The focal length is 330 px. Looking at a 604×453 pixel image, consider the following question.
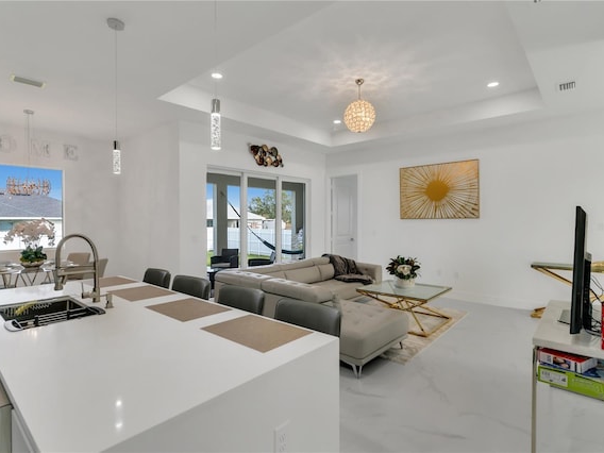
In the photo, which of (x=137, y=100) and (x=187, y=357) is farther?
(x=137, y=100)

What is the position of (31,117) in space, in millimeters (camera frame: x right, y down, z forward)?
(-4032, -1622, 4811)

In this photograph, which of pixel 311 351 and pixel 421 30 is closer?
pixel 311 351

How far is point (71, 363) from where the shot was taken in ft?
3.98

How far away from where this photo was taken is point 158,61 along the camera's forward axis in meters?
3.13

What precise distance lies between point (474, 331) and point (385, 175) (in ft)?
11.5

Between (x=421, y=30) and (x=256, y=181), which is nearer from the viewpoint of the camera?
(x=421, y=30)

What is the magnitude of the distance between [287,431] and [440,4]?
10.8 feet

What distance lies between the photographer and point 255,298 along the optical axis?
7.74ft

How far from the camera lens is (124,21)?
251 centimetres

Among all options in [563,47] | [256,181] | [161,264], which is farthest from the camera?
[256,181]

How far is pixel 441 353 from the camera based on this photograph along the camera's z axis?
11.1 feet

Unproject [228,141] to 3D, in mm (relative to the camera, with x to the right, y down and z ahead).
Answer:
(-1282, -1462, 5659)

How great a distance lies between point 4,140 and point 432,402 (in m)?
6.82

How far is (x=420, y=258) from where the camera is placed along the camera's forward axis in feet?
20.5

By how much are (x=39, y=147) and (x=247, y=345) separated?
6154mm

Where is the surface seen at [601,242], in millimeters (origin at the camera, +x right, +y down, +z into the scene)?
(4087, 226, 4571)

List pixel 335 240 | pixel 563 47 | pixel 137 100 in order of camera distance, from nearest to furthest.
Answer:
pixel 563 47
pixel 137 100
pixel 335 240

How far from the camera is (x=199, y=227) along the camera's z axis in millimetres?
5206

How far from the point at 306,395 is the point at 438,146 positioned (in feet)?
18.7

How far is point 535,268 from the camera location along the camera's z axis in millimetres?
4708

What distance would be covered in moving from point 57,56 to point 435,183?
18.5 ft

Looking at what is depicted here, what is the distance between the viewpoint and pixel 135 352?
1.32m
